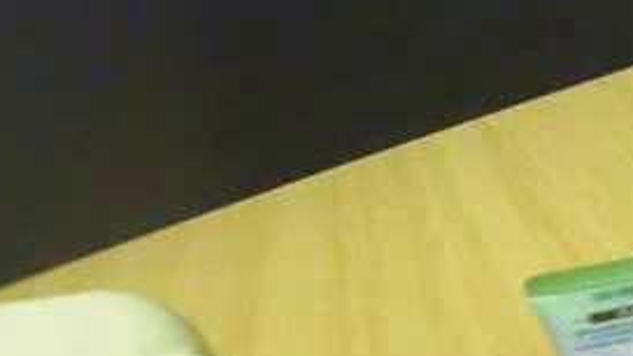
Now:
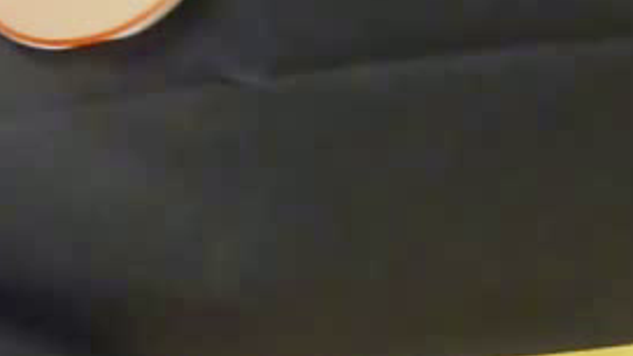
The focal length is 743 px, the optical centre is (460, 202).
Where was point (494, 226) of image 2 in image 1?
[88, 101]
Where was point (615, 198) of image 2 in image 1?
[190, 43]
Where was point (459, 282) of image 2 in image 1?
[83, 165]
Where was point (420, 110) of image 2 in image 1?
out of view
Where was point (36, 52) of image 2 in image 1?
out of view
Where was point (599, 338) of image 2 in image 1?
[242, 190]
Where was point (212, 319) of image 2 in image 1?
out of view
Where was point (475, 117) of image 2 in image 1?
out of view
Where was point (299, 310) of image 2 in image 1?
out of view
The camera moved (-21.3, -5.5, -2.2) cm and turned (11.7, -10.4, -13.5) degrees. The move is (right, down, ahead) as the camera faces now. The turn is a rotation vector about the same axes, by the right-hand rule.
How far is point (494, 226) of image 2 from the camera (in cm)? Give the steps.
In image 1: (88, 101)
Lens distortion: too large to triangulate
Depth by eye ≈ 63.2 cm
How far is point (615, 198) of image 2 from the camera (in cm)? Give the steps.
In image 1: (190, 43)
Lens distortion: too large to triangulate
Depth by eye ≈ 61.2 cm
